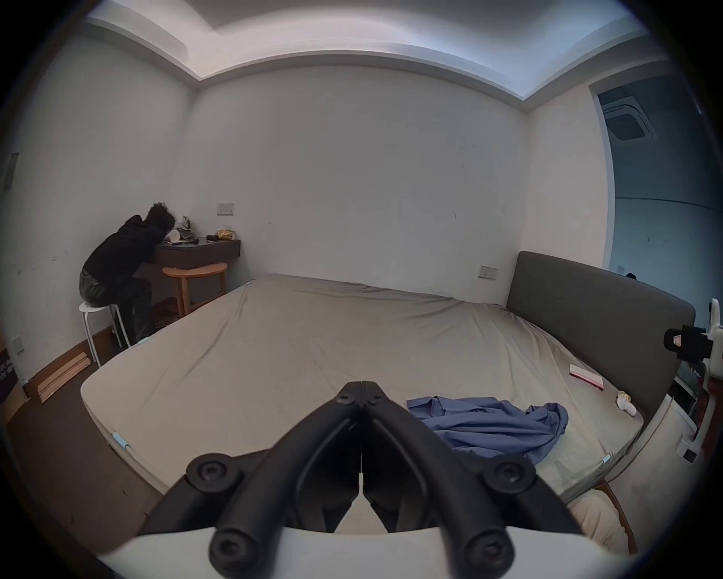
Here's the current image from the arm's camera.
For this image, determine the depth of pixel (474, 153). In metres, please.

1.291 m

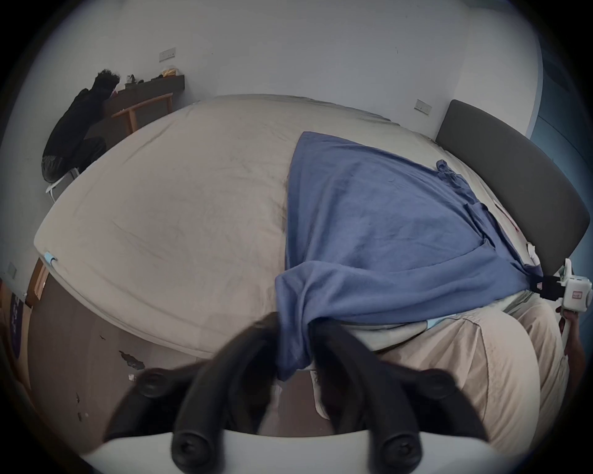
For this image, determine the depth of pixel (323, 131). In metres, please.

0.456 m

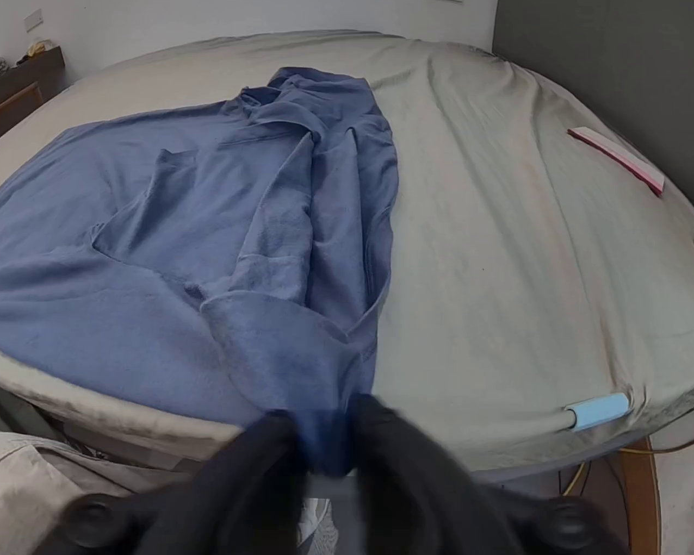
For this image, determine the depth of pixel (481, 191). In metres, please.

0.275 m

